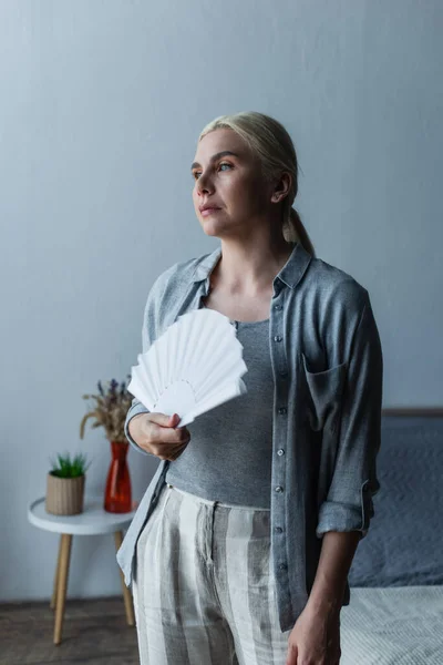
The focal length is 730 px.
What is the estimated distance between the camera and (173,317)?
1.28 metres

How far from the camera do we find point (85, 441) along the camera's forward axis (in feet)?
8.65

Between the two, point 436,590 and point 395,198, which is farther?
point 395,198

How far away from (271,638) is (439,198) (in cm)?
196

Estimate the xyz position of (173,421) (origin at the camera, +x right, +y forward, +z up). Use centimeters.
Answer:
(-7, 109, -13)

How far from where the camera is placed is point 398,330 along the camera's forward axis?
2.72 metres

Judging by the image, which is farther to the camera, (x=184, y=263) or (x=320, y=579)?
(x=184, y=263)

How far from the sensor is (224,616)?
116 cm

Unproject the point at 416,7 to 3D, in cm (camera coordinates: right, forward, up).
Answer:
(69, 259, 115)

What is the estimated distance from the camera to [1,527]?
8.59ft

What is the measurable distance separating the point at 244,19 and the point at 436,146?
0.82 metres

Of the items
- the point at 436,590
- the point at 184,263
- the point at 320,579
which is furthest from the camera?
the point at 436,590

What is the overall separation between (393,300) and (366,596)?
3.56 ft

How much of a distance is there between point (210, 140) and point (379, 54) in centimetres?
161

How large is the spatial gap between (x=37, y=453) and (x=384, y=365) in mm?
1307

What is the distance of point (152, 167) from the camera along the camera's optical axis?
2551 millimetres

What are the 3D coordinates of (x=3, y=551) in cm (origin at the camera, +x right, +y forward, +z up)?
(-78, 263, -79)

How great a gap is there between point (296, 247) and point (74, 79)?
1.55 m

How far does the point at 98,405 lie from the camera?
8.45ft

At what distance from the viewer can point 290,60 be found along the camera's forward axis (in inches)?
101

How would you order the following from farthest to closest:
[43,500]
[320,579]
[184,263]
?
[43,500], [184,263], [320,579]

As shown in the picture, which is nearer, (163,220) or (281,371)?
(281,371)

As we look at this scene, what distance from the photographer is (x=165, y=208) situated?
2.58 meters
